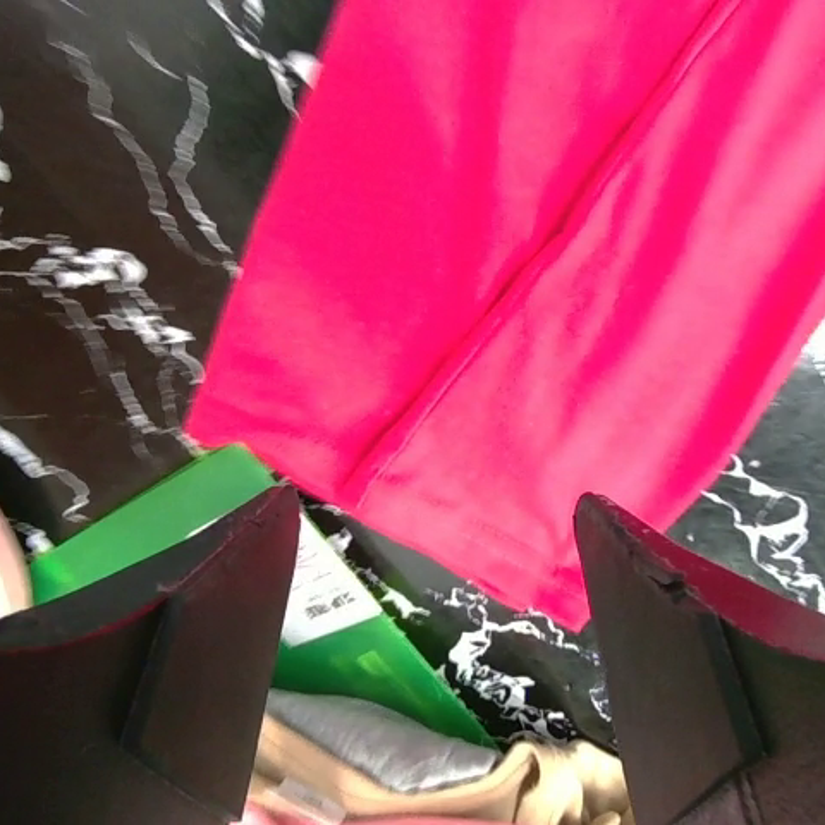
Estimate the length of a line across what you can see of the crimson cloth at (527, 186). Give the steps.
Real size ≈ 18.0 cm
Edge pixels: (322, 78), (809, 334)
Size in the image = √((809 - 322)² + (334 - 78)²) = 550 px
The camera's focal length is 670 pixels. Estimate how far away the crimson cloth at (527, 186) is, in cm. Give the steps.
Distance = focal length × real size / size in the image = 670 × 18.0 / 550 = 21.9 cm
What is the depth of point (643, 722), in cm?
10.1
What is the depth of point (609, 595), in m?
0.120
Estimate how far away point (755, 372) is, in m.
0.231
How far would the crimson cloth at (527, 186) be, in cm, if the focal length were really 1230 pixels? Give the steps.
Distance = focal length × real size / size in the image = 1230 × 18.0 / 550 = 40.3 cm
